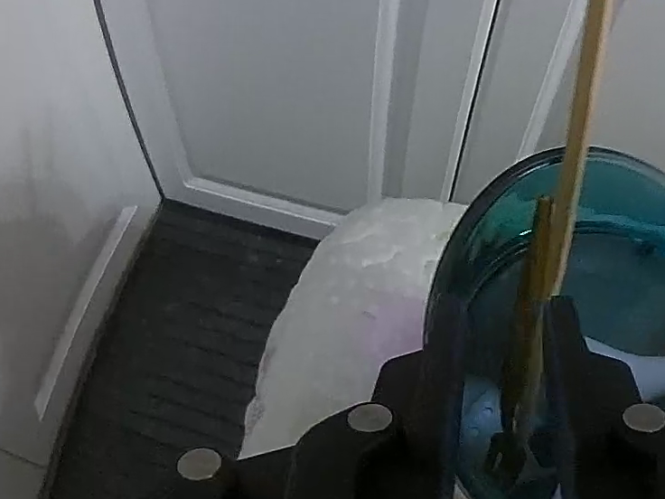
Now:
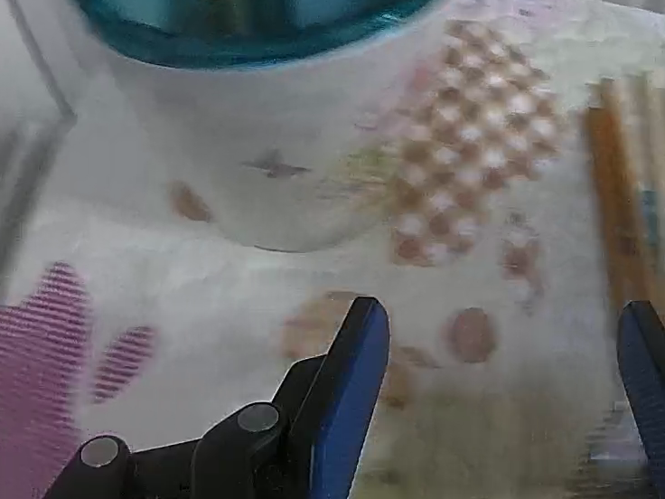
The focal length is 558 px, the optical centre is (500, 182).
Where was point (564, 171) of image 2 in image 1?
out of view
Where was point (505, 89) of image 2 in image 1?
out of view
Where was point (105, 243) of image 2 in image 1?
out of view
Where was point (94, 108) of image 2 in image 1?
[309, 369]
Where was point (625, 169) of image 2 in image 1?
out of view
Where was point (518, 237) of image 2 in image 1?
out of view
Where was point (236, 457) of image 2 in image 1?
on the gripper
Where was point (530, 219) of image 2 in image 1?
out of view
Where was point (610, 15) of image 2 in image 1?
out of view
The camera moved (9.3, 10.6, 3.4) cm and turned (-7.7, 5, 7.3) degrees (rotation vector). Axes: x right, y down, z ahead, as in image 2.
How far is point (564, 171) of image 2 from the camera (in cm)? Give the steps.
Same point in image 1: out of view, so can't triangulate
Estimated depth ≈ 24.5 cm
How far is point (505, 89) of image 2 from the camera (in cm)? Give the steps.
Same point in image 1: out of view, so can't triangulate
Estimated depth ≈ 26.4 cm
